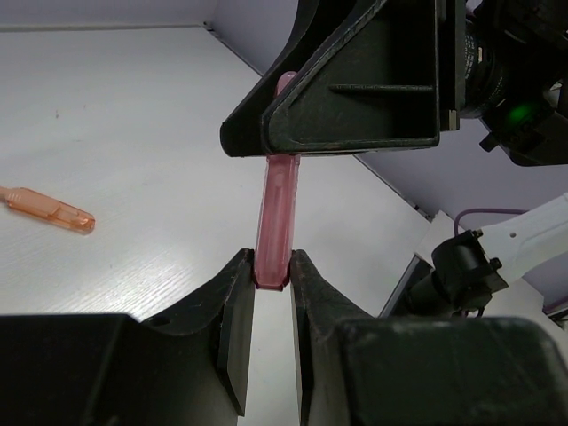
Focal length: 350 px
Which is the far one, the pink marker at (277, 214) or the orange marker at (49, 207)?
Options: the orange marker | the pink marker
the orange marker

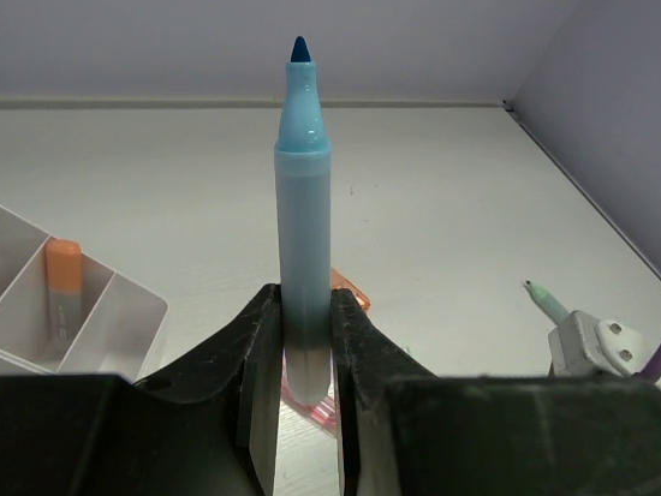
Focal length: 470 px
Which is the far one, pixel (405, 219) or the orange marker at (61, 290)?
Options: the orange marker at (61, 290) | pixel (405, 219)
pixel (405, 219)

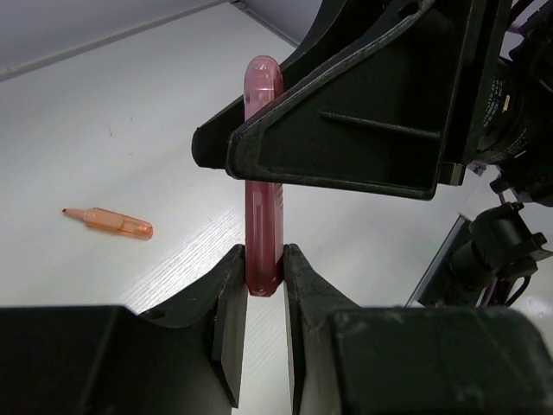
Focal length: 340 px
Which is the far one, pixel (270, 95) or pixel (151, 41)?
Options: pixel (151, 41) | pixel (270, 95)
pixel (151, 41)

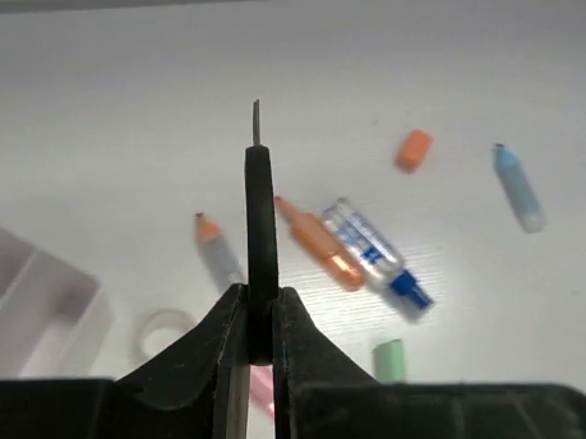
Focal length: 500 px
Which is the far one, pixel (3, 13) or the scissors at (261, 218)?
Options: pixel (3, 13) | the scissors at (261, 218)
pixel (3, 13)

